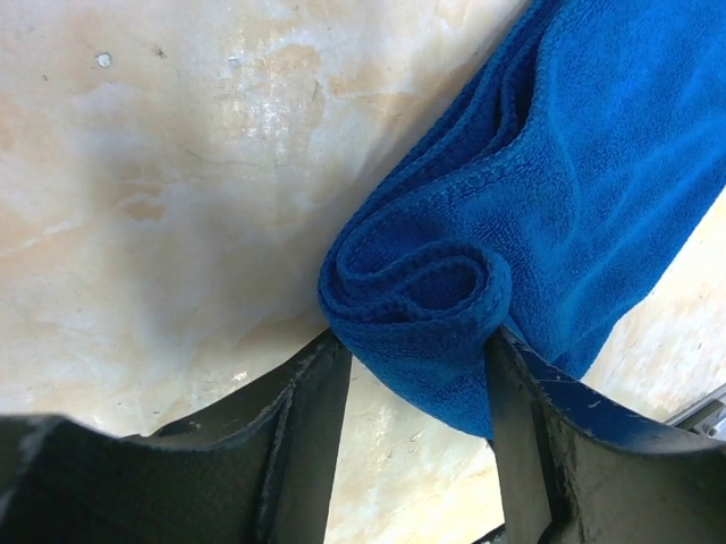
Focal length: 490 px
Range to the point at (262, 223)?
approx. 12.4 centimetres

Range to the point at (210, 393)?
approx. 13.7 centimetres

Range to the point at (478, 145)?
approx. 13.8 centimetres

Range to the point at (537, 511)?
approx. 8.3 centimetres

